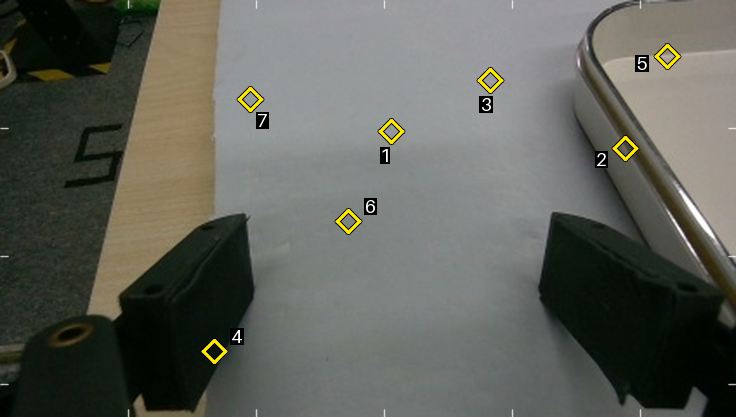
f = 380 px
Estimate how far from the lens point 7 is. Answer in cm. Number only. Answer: 14.6
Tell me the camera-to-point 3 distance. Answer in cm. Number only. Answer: 15.0
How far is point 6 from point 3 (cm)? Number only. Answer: 8.4
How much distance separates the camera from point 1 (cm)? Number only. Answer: 13.7
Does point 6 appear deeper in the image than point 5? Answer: nope
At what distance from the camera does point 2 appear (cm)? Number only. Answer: 10.4
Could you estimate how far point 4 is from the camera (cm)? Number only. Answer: 7.3
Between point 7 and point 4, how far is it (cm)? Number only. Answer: 10.3
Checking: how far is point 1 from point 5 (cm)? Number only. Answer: 11.3
